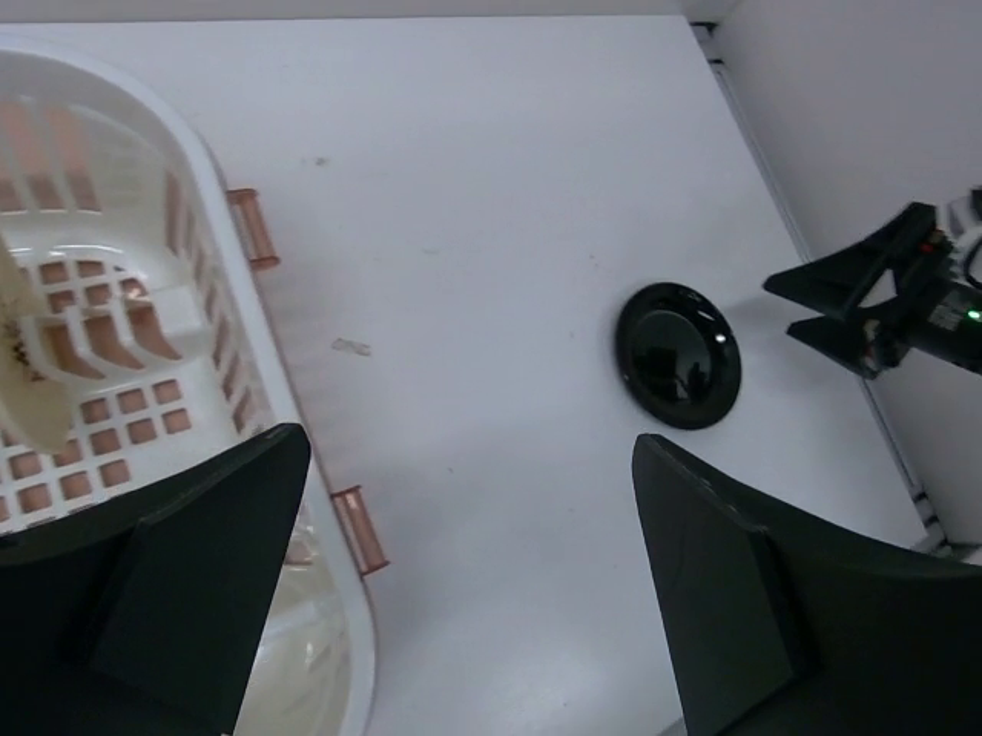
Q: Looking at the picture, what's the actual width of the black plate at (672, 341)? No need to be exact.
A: Around 6 inches.
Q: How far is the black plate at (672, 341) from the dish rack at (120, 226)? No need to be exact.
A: Around 19 inches.
